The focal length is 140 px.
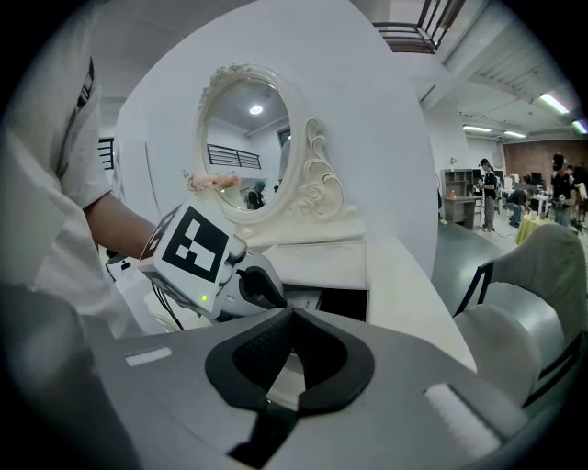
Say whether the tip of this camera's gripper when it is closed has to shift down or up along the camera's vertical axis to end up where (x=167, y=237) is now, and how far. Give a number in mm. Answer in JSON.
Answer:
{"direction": "up", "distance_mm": 54}

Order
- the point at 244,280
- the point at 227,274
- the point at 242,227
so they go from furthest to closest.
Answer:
the point at 242,227, the point at 244,280, the point at 227,274

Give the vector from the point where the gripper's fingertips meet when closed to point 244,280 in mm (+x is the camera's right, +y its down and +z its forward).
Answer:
(-65, 10, 87)

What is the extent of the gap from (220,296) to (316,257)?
18.9cm

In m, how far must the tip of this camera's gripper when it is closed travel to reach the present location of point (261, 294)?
0.125

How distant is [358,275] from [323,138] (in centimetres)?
39.8

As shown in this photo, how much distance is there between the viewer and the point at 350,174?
15.57 inches

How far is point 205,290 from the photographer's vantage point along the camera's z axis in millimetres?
103

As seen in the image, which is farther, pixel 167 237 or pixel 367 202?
pixel 367 202

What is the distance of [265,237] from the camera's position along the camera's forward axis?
1.577ft

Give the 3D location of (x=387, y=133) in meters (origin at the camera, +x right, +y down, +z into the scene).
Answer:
(0.287, -0.322, 0.320)

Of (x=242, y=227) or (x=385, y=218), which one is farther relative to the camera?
(x=242, y=227)

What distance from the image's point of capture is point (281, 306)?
207 millimetres

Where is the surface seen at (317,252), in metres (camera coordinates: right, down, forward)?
(0.050, 0.032, 0.294)

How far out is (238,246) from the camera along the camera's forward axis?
0.150m

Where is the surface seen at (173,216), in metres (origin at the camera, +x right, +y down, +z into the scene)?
(-0.099, -0.018, 0.093)

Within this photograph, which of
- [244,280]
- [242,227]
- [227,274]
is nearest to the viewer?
[227,274]

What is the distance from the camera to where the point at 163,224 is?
0.321ft

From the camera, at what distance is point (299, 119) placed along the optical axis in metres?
0.357

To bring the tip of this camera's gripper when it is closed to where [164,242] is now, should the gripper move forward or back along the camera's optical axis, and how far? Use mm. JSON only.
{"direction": "back", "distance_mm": 26}

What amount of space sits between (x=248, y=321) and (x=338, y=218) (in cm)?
41.2

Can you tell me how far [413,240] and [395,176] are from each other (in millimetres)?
227

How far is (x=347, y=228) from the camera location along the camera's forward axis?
35.4 cm

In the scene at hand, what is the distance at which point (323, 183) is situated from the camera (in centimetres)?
41.1

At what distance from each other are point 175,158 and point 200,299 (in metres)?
0.933

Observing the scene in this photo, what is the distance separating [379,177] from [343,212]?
0.534ft

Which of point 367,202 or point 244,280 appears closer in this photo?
point 244,280
